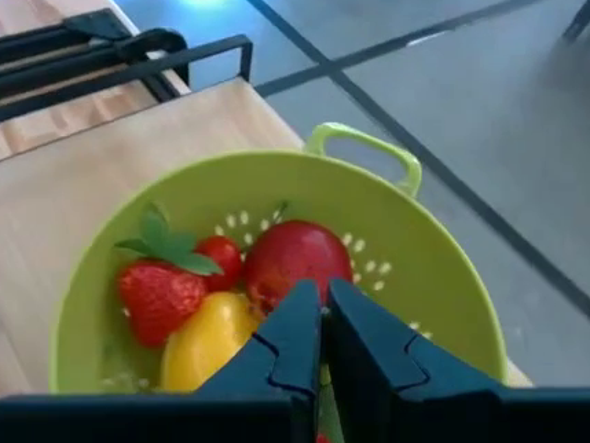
### How much distance separates the camera from the surface at x=557, y=172? Don't use digits.
Six feet.

### Checking: how far is the surface at x=450, y=147 from my camera right now? Don't use digits.
Six feet.

### distance from camera to the surface at x=521, y=51? Don't use digits.
Eight feet.

### What distance is the surface at x=546, y=164 from the camera at? Don't use digits.
Six feet.

### Tell me how far it is between the surface at x=546, y=164 and the surface at x=24, y=130. Don't use digits.
Six feet.

### what is distance between the surface at x=450, y=147 and the surface at x=521, y=51
Don't use digits.
Three feet.

